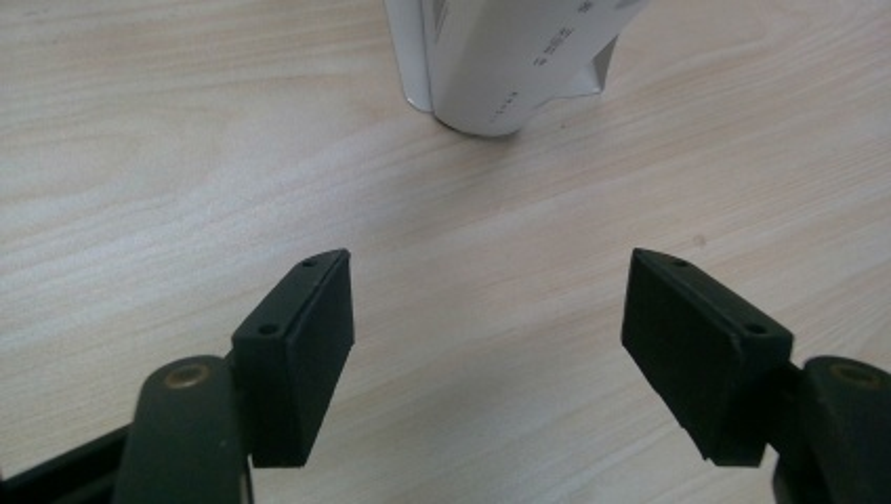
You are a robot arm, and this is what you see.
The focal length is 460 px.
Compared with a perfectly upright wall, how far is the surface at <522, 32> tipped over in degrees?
6°
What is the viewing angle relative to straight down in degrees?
15°
